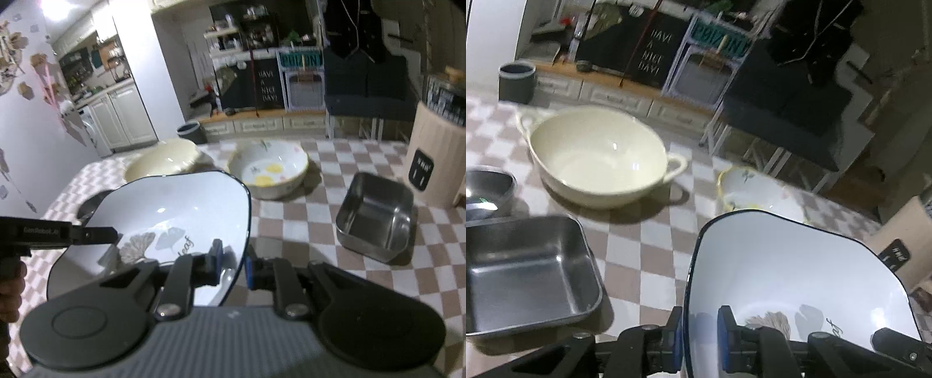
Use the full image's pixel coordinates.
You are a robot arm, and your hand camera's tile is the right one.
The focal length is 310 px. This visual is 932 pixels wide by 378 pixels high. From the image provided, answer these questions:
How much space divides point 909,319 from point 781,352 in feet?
0.612

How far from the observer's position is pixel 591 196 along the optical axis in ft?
1.019

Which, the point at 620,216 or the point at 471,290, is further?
the point at 620,216

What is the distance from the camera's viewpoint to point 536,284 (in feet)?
0.812

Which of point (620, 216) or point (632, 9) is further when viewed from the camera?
point (632, 9)

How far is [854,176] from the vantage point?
2.488m

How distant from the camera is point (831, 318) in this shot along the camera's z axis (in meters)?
0.201

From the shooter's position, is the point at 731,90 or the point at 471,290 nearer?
the point at 471,290

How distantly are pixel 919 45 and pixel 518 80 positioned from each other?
8.552ft

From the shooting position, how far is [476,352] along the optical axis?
0.176 meters

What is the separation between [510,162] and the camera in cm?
34.6

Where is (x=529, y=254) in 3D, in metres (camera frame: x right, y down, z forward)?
(-0.163, 0.056, 0.261)

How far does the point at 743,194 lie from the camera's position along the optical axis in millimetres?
494

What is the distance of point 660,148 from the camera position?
420mm

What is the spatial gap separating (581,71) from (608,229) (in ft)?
5.886

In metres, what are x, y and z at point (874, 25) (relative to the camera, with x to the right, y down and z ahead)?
(1.116, -1.133, 1.582)

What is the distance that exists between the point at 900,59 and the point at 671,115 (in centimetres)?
168.1

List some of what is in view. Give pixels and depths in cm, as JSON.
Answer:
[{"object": "square steel pan", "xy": [522, 279], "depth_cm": 24.5}, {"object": "plate", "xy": [795, 271], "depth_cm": 20.9}, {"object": "table", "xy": [638, 246], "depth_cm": 33.4}, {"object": "cream two-handled bowl", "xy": [600, 157], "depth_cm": 42.3}]
